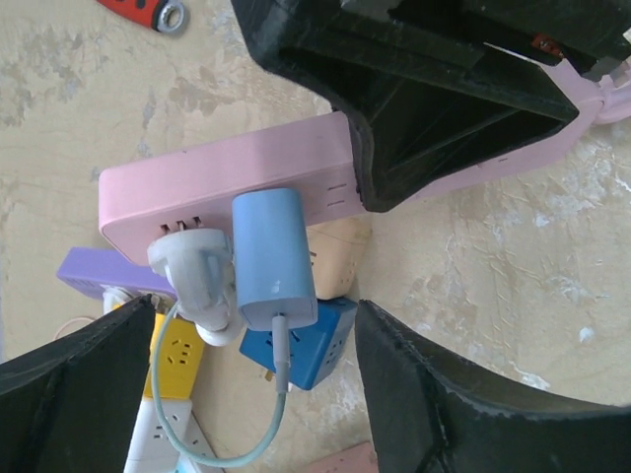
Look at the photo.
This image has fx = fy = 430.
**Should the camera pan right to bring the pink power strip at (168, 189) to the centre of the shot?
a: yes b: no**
b

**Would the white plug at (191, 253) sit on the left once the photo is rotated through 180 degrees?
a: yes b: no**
b

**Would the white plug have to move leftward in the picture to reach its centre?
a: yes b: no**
b

